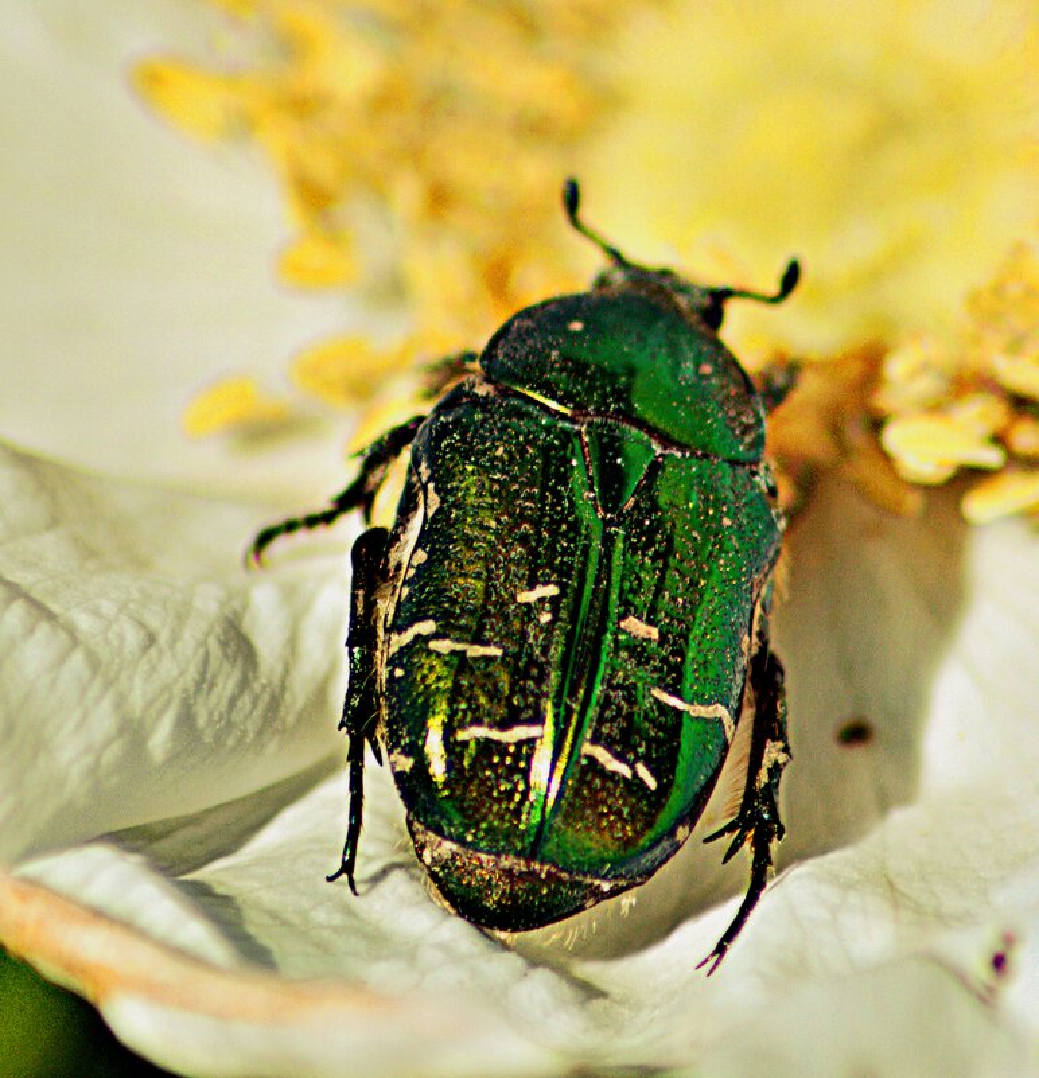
Q1. Estimate the distance between the camera and the green beetle. [millimeters]
A1. 58 mm

Q2. How far away does the point at [2, 626] sit from the point where this was shot (millimeters)?
A2. 59 mm

Q3. From this vantage point, how far off is the point at [501, 782] (millimeters)?
A3. 55 mm

Q4. Estimate how far from the lens the point at [676, 719] is. [millimeters]
A4. 57 mm

Q5. Estimate the camera's range to the point at [666, 556]. [millimeters]
A5. 60 mm

